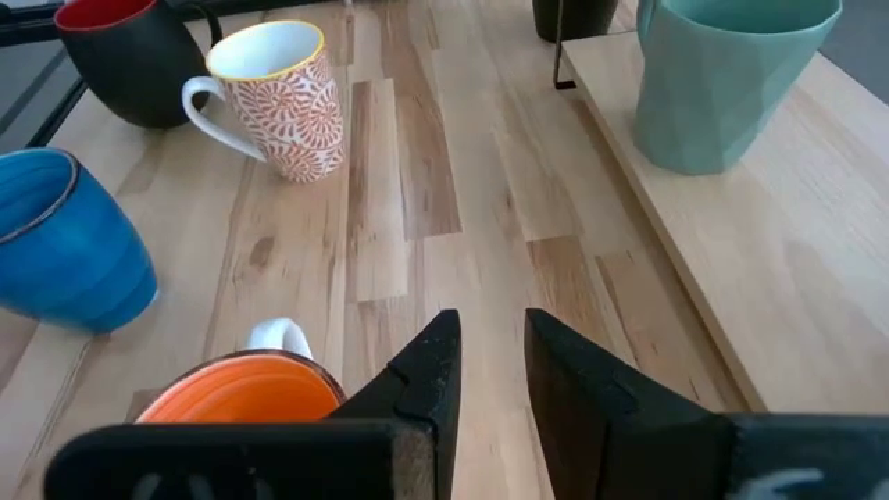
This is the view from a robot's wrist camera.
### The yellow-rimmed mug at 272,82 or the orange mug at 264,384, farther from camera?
yellow-rimmed mug

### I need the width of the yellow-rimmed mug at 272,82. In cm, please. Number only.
10.9

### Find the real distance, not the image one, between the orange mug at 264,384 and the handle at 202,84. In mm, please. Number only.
246

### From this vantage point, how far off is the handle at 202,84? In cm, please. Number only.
32.1

